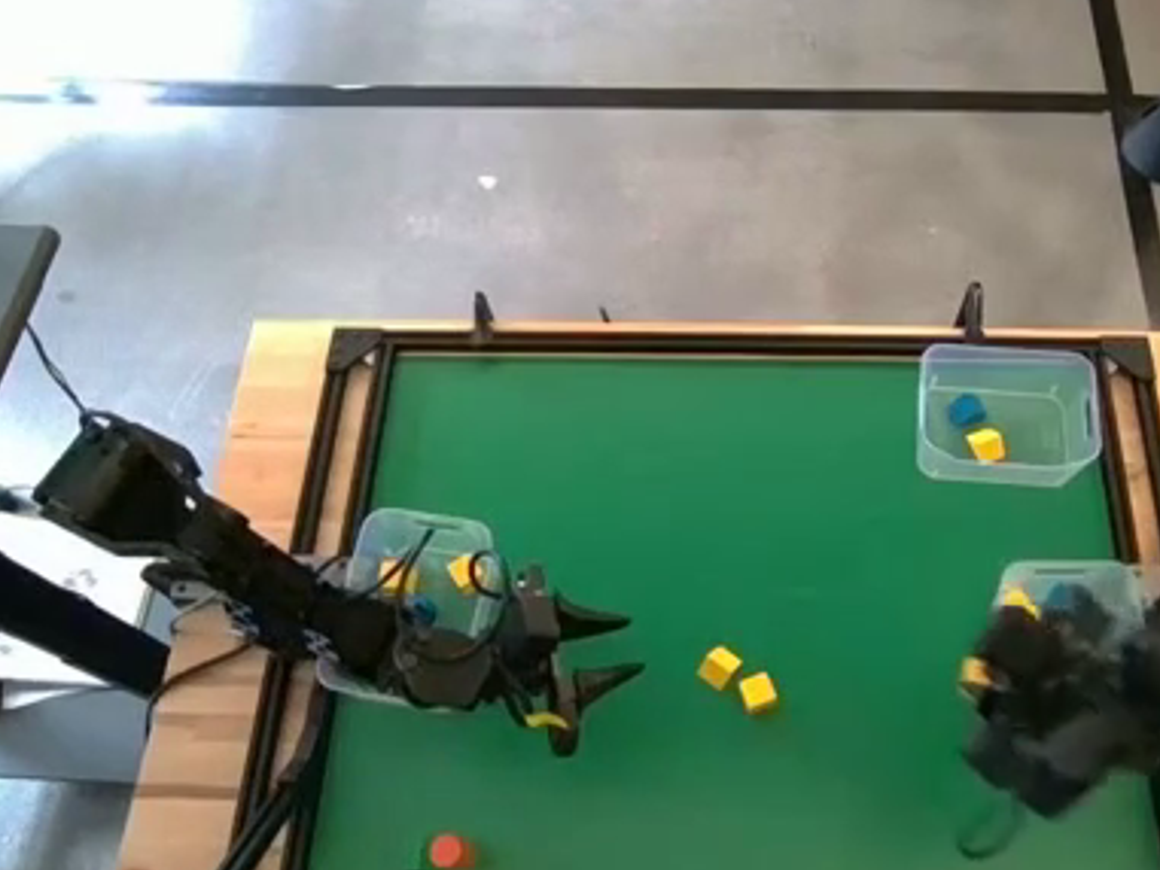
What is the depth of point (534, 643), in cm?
82.9
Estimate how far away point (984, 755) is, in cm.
76.9
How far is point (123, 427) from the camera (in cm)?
70.5
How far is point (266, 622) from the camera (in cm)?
88.8
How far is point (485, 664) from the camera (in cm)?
86.1
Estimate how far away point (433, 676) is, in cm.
77.7
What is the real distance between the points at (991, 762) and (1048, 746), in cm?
10.6
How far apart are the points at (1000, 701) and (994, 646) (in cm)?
7.4
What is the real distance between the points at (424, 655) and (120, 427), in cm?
27.8
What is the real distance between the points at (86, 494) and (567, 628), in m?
0.413
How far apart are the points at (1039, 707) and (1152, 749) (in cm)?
11.5
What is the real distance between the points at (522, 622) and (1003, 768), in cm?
41.6
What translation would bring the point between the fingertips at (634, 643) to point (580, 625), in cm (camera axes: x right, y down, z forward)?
-5.2, -1.8, -0.5
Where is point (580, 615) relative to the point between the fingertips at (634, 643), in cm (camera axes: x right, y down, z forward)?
-5.2, -2.8, -0.9
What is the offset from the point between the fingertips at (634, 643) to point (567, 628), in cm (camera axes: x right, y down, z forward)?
-6.4, -1.5, -0.4
